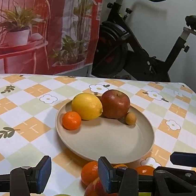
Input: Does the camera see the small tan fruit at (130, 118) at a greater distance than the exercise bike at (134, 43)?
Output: Nope.
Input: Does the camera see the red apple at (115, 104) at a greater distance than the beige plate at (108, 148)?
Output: Yep.
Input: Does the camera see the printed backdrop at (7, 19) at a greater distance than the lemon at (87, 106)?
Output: Yep.
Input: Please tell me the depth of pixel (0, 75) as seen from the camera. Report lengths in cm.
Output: Estimated at 50.0 centimetres.
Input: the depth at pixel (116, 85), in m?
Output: Somewhere near 0.546 metres.
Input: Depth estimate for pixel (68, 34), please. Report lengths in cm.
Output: Estimated at 111.8 centimetres.
